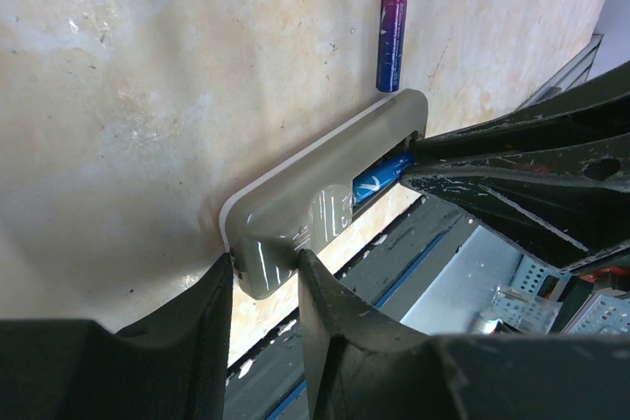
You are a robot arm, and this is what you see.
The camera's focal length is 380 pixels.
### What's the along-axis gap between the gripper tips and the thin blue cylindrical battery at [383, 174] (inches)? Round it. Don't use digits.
two inches

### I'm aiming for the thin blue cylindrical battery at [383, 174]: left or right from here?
right

